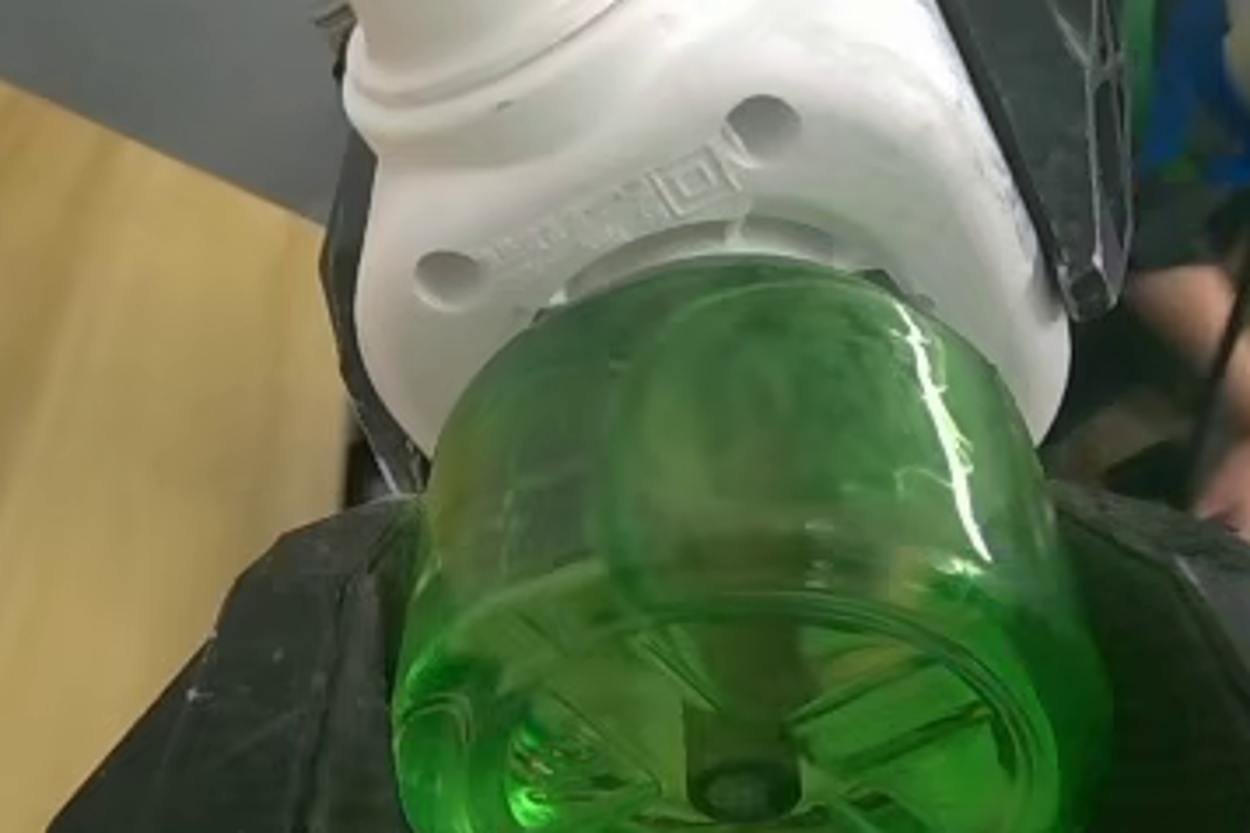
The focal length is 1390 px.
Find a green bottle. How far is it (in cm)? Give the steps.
Position in the image: (754, 694)
Endpoints: (411, 610), (1076, 610)
Size in the image = 1076 − 411 = 665 px
Actual size ≈ 3.8 cm
Depth = focal length × actual size ÷ size in the image = 1390 × 3.8 ÷ 665 = 7.9 cm
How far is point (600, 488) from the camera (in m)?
0.087
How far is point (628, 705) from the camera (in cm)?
8.0
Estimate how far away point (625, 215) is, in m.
0.099
